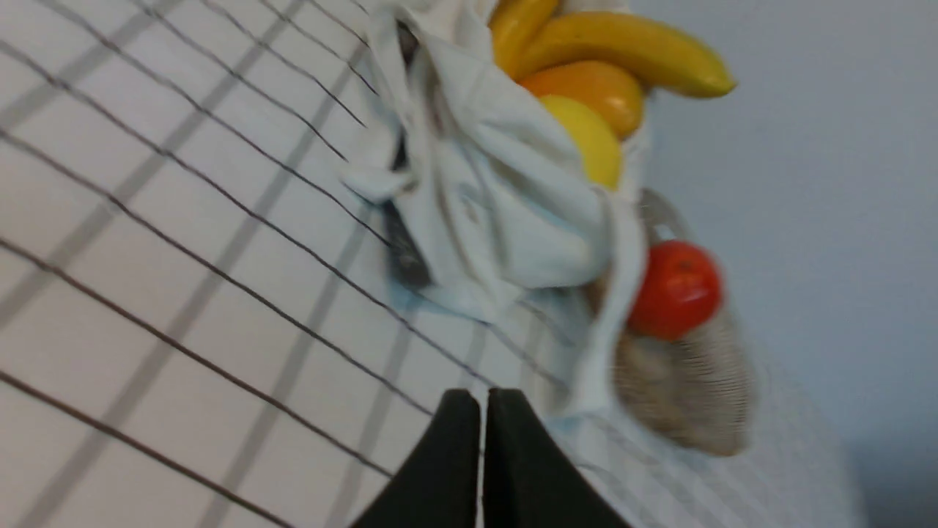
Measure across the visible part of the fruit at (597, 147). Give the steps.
True span: about 6.3 cm
Endpoints: (565, 97), (618, 181)
Span in pixels = sqrt((618 - 565)^2 + (181 - 97)^2) = 99 px
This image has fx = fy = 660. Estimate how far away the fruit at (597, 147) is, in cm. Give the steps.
Distance from the camera = focal length * true span / span in pixels = 660 * 6.3 / 99 = 42.0 cm
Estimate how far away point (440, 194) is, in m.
0.376
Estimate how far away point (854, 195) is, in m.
0.627
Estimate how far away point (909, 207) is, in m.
0.628
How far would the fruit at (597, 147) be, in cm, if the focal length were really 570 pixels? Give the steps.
Distance from the camera = focal length * true span / span in pixels = 570 * 6.3 / 99 = 36.3 cm
